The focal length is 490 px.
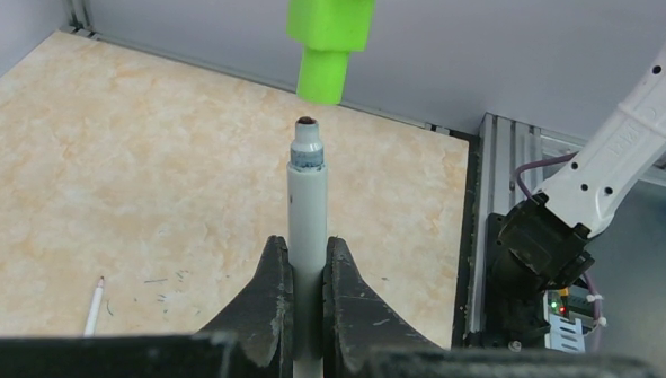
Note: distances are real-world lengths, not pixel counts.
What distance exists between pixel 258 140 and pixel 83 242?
10.52 inches

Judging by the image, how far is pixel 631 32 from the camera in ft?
2.151

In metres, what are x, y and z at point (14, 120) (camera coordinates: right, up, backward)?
(-0.443, 0.095, -0.652)

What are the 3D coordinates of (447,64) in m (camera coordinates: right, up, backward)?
(0.176, 0.190, -0.755)

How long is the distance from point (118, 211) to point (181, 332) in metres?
0.180

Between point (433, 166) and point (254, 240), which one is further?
point (433, 166)

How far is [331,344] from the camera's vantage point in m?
0.076

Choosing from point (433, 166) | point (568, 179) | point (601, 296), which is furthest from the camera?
point (433, 166)

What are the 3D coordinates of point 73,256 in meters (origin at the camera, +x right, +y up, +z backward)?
(-0.293, -0.076, -0.535)

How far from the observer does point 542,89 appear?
747mm

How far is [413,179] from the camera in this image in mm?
692

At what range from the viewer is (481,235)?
24.87 inches

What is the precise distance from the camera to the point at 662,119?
16.11 inches

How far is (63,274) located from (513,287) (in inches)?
19.64

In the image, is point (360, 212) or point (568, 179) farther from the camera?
point (360, 212)

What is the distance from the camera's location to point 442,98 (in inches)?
31.47

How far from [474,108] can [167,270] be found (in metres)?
0.537

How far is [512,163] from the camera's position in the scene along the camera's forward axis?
2.408 feet

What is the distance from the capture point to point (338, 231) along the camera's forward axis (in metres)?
0.613

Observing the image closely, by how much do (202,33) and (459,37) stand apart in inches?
16.70

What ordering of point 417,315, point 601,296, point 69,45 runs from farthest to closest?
1. point 69,45
2. point 601,296
3. point 417,315

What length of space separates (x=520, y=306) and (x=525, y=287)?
0.032 m
